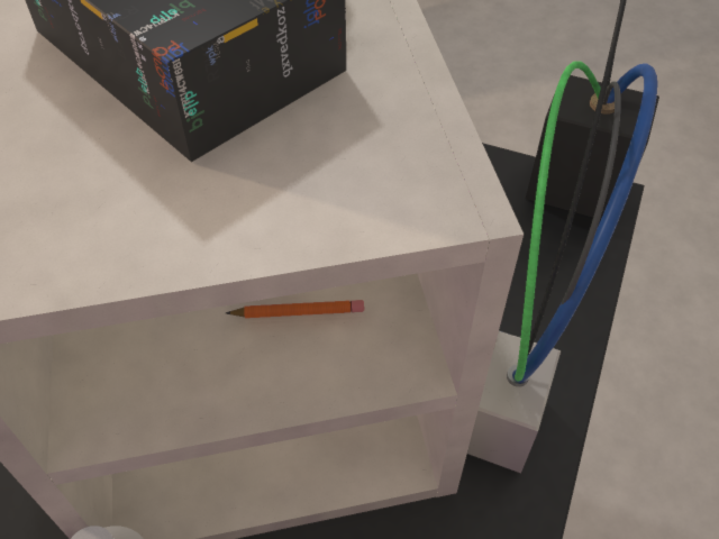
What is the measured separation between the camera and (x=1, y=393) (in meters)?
0.410

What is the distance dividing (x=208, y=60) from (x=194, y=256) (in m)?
0.097

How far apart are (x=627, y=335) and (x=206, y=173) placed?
4.453 feet

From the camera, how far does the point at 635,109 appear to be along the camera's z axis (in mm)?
754

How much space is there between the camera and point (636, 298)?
64.62 inches

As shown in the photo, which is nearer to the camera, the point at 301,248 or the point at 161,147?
the point at 301,248

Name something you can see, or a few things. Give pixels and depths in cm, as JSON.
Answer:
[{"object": "pen", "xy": [299, 309], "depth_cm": 52.9}]

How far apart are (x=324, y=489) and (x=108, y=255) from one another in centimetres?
32.7

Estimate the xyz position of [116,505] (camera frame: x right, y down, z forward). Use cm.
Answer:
(-19.6, 19.1, 61.1)

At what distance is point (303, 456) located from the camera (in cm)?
63.7

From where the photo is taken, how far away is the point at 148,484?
2.039ft

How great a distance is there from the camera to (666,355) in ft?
5.091

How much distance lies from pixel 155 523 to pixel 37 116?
0.337 metres

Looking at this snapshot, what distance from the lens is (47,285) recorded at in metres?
0.355

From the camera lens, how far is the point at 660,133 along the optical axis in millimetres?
1970

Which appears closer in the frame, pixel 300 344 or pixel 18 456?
pixel 18 456

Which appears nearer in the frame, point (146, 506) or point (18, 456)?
point (18, 456)

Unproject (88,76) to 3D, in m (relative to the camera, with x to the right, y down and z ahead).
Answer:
(-0.162, -0.115, 0.452)
